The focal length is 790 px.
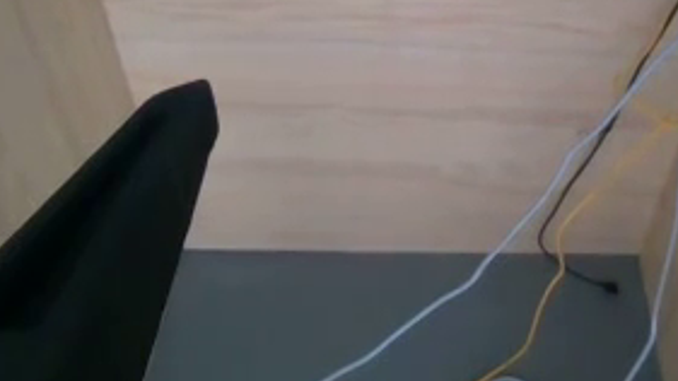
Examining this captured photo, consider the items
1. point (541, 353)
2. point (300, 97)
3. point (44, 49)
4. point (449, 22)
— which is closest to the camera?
point (44, 49)

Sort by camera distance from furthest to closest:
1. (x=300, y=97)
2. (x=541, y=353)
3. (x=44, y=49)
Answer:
(x=541, y=353), (x=300, y=97), (x=44, y=49)

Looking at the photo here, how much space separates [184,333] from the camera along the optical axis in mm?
1256

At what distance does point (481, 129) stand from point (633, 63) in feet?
0.718

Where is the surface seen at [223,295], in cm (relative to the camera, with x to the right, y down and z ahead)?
(-16.4, 16.0, 128.6)

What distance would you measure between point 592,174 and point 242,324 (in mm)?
556

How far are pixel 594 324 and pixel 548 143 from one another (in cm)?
30.4

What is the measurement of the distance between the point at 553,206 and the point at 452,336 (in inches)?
9.57

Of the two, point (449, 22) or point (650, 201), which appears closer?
point (449, 22)

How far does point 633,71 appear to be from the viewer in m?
0.974

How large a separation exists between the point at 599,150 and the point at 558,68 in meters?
0.165

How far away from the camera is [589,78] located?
3.246ft

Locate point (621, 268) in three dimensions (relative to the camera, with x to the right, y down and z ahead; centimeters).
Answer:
(44.8, 12.8, 124.7)

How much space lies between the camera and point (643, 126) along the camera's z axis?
104.4 cm

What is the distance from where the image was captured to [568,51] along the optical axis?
3.155ft

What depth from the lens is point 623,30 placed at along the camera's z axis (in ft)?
3.039

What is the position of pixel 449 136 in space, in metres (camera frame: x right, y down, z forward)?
(0.154, -0.069, 1.091)

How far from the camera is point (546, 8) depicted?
0.917 m

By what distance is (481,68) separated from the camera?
997 millimetres

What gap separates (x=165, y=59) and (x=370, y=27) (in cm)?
25.5

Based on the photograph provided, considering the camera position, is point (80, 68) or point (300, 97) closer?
point (80, 68)

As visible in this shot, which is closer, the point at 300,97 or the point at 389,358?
the point at 300,97

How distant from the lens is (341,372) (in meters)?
1.196
